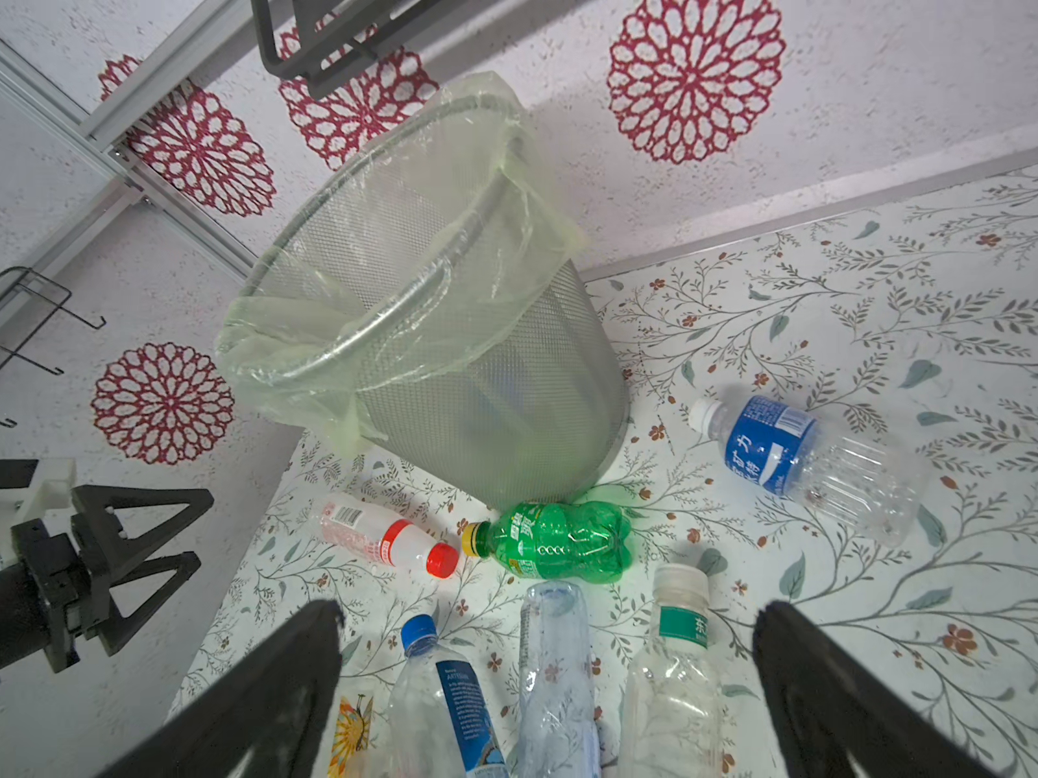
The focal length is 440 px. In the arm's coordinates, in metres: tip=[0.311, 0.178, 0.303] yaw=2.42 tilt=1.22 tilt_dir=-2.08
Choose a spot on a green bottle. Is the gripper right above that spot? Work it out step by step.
Green bottle: pixel (553, 539)
Spot straight below the gripper: (764, 728)
Offset right in the image ≈ -0.126 m
Offset up in the image ≈ 0.120 m
Image right, in the arm's axes = (cos(yaw), sin(yaw)) = (cos(2.42), sin(2.42)) = (-0.751, 0.661)
Image up, in the arm's axes = (-sin(yaw), cos(yaw)) = (-0.661, -0.751)
Move = offset right × image right + offset up × image up = -0.126 × (-0.751, 0.661) + 0.120 × (-0.661, -0.751) = (0.015, -0.173) m
Goal = tip + move = (0.311, 0.178) + (0.015, -0.173) = (0.326, 0.005) m
Distance to move = √(0.015² + (-0.173)²) = 0.174 m
Lined up (within 0.02 m)? 0.174 ≥ 0.02, so no
